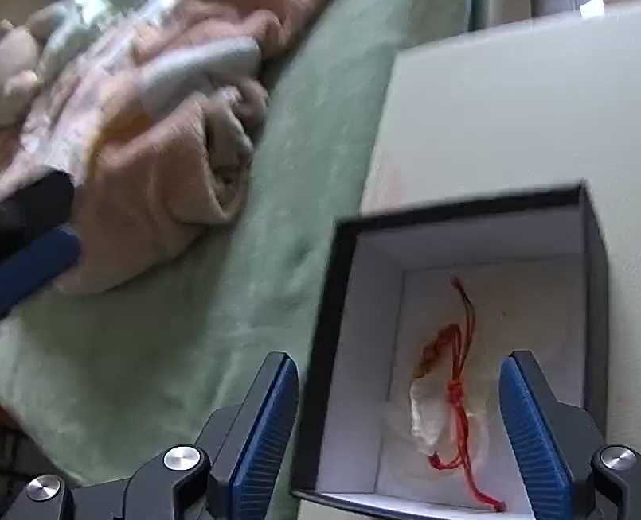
Estimate depth: the point at [612, 242]. Report lengths in mm. Answer: 184
What's the distance to the point at [27, 376] from the camera position? Report lengths in mm. Answer: 576
How far is the point at [48, 24] from me, looking through this camera? Report lengths in mm. Answer: 1251
From the camera's point of view, which is nearer: the point at [302, 276] or the point at [283, 131]? Answer: point at [302, 276]
Please tell me the depth of the point at [59, 385] as seen from the camera. Report lengths in mm. Answer: 488
Is the point at [528, 144] at less than 500 mm from the camera? Answer: Yes
